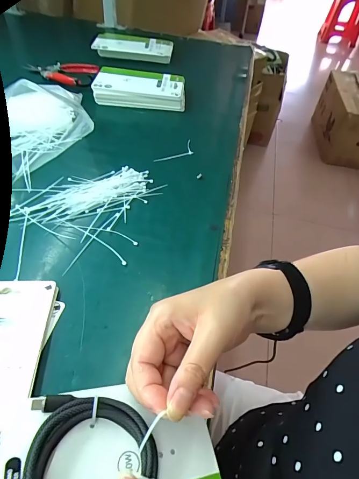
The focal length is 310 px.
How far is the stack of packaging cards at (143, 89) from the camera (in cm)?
65.4
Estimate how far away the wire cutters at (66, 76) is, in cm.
69.6
